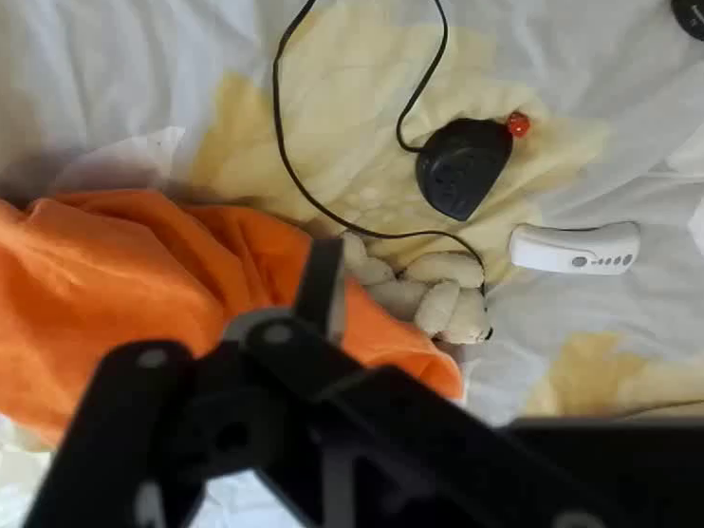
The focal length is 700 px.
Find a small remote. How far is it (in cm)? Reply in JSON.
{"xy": [557, 248], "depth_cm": 70.2}
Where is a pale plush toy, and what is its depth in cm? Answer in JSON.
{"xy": [438, 292], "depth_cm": 68.9}
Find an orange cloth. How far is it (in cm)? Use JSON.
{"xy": [96, 272], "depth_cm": 58.6}
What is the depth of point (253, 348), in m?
0.111
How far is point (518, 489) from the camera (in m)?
0.073
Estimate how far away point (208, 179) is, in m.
0.639
